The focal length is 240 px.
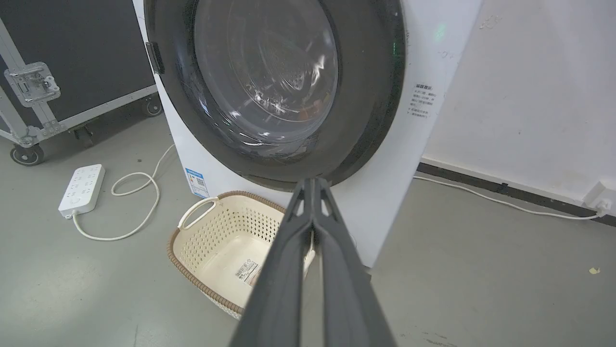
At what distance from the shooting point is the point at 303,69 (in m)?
0.416

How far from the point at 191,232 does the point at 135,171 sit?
0.556 metres

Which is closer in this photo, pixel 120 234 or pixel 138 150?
pixel 120 234

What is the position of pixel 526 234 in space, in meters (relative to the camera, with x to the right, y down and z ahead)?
(0.717, 0.204, 0.738)

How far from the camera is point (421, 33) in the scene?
29.2 cm

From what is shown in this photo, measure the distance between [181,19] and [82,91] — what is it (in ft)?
2.660

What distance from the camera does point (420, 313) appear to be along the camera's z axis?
21.77 inches

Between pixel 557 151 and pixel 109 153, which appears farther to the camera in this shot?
pixel 109 153

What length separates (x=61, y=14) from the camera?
2.471 feet

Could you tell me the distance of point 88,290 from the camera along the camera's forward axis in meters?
0.553

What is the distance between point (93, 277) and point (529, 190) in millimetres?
1391

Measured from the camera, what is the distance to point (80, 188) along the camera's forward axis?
2.582 feet

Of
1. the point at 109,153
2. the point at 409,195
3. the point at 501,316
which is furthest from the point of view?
the point at 109,153

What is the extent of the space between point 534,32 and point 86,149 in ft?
5.560

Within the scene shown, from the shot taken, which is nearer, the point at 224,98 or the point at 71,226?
the point at 224,98

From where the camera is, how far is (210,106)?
510 mm

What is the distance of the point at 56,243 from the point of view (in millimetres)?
649

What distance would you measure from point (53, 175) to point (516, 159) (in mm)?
1734

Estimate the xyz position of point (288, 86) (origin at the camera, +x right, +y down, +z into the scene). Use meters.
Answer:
(-0.035, -0.165, 0.449)

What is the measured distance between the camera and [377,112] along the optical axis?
329 millimetres

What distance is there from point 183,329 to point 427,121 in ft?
2.069

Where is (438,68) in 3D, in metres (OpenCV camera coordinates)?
(0.174, -0.137, 0.305)

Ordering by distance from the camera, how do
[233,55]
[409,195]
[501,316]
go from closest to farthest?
[233,55], [501,316], [409,195]
